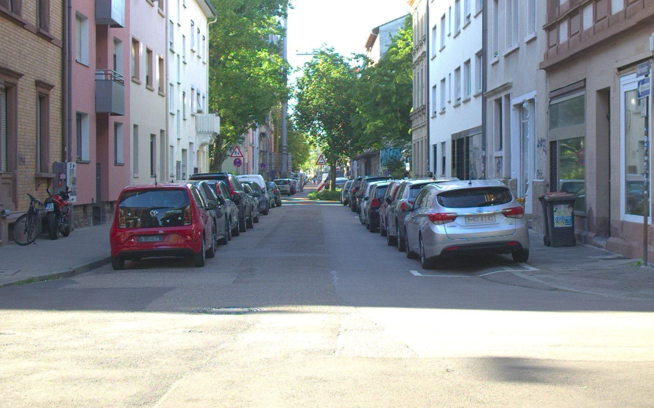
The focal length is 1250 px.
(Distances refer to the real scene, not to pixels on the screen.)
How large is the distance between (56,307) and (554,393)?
7.64 meters

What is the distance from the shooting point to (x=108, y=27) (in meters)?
38.7

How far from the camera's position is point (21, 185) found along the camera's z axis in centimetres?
2696

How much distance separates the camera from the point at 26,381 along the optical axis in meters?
9.29

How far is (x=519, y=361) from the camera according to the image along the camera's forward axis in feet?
33.5

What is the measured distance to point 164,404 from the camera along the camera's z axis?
835 centimetres

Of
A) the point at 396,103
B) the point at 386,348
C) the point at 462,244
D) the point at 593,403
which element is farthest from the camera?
the point at 396,103

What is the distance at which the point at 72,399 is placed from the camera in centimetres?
856

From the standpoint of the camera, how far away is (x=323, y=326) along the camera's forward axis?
12515 mm

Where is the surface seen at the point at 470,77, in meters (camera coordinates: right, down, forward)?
(5.62, -4.95, 49.02)

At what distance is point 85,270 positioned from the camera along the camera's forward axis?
20.5m

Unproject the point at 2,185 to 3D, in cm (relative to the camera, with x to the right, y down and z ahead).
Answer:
(-662, -38, 2554)

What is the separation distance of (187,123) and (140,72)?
14792mm

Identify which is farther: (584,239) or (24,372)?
(584,239)

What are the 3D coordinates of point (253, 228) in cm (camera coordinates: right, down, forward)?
(-214, 70, 3644)

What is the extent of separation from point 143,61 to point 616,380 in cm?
3629

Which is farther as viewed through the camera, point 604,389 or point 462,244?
point 462,244

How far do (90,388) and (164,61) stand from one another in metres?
41.2

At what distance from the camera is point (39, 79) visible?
2826 centimetres

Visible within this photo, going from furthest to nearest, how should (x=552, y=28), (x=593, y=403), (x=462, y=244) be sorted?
(x=552, y=28) > (x=462, y=244) > (x=593, y=403)

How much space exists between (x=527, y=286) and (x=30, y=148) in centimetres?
1339

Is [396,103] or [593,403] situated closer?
[593,403]

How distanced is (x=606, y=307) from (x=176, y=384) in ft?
24.3
